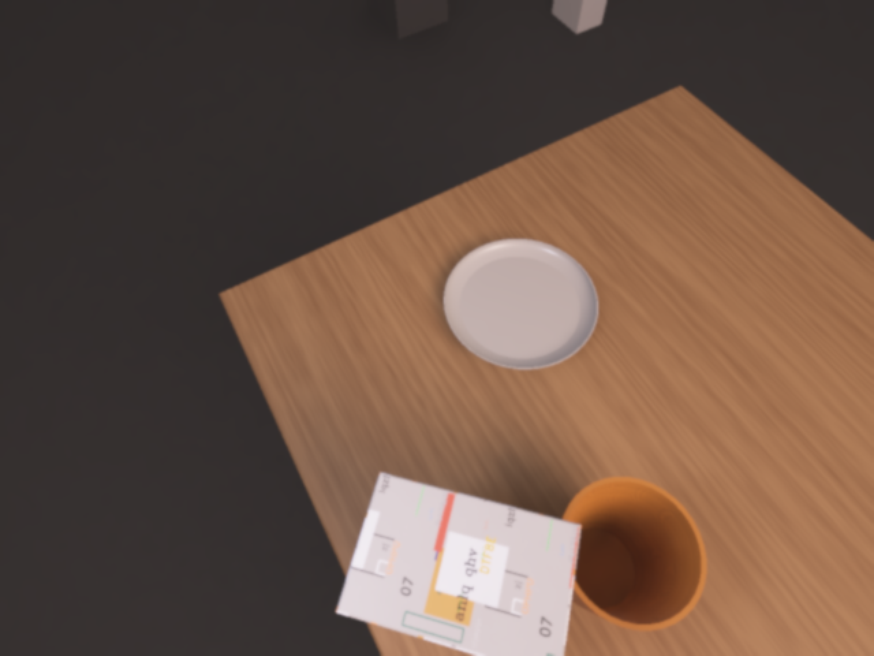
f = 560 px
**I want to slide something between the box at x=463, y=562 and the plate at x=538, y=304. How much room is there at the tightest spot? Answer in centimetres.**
around 15.4 cm

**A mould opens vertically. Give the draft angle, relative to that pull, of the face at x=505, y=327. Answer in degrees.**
around 90°

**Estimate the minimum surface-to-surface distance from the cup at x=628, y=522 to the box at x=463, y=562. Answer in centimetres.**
around 0.4 cm

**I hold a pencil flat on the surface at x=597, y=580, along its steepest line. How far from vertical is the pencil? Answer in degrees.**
around 90°

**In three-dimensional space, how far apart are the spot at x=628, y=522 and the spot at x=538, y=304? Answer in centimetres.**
around 21.3 cm

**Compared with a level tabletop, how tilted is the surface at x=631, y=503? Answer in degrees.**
around 82°

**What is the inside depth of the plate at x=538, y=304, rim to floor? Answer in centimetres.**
around 1.0 cm

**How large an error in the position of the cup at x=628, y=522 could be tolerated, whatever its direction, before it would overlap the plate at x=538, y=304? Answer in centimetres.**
around 13.0 cm

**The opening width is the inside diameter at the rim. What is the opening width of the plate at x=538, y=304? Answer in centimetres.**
around 14.1 cm

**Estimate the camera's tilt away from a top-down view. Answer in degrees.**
around 30°

